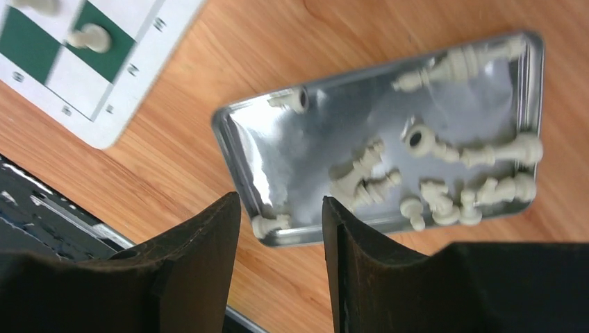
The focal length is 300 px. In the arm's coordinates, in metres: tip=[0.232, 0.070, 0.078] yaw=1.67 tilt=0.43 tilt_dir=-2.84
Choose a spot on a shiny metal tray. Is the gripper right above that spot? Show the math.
Shiny metal tray: pixel (283, 145)
Where the gripper would land: (292, 149)
Gap right in the image ≈ -0.007 m
Gap up in the image ≈ 0.003 m
Image right, in the arm's axes = (cos(yaw), sin(yaw)) = (cos(1.67), sin(1.67)) = (-0.099, 0.995)
Image up, in the arm's axes = (-sin(yaw), cos(yaw)) = (-0.995, -0.099)
Move = gap right · image right + gap up · image up = -0.007 · (-0.099, 0.995) + 0.003 · (-0.995, -0.099) = (-0.002, -0.007) m
Target = tip + move = (0.232, 0.070) + (-0.002, -0.007) = (0.230, 0.063) m
Distance to move = √((-0.002)² + (-0.007)²) = 0.007 m
Lined up (within 0.02 m)? 0.007 < 0.02, so yes
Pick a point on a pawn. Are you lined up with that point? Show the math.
Pawn: pixel (92, 37)
Where the gripper would land: (292, 149)
Gap right in the image ≈ -0.123 m
Gap up in the image ≈ 0.074 m
Image right, in the arm's axes = (cos(yaw), sin(yaw)) = (cos(1.67), sin(1.67)) = (-0.099, 0.995)
Image up, in the arm's axes = (-sin(yaw), cos(yaw)) = (-0.995, -0.099)
Move = gap right · image right + gap up · image up = -0.123 · (-0.099, 0.995) + 0.074 · (-0.995, -0.099) = (-0.061, -0.130) m
Target = tip + move = (0.232, 0.070) + (-0.061, -0.130) = (0.171, -0.060) m
Distance to move = √((-0.061)² + (-0.130)²) = 0.144 m
Lined up (within 0.02 m)? 0.144 ≥ 0.02, so no
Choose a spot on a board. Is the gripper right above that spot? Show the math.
Board: pixel (87, 86)
Where the gripper would land: (292, 149)
Gap right in the image ≈ -0.144 m
Gap up in the image ≈ 0.041 m
Image right, in the arm's axes = (cos(yaw), sin(yaw)) = (cos(1.67), sin(1.67)) = (-0.099, 0.995)
Image up, in the arm's axes = (-sin(yaw), cos(yaw)) = (-0.995, -0.099)
Move = gap right · image right + gap up · image up = -0.144 · (-0.099, 0.995) + 0.041 · (-0.995, -0.099) = (-0.027, -0.147) m
Target = tip + move = (0.232, 0.070) + (-0.027, -0.147) = (0.205, -0.077) m
Distance to move = √((-0.027)² + (-0.147)²) = 0.149 m
Lined up (within 0.02 m)? 0.149 ≥ 0.02, so no
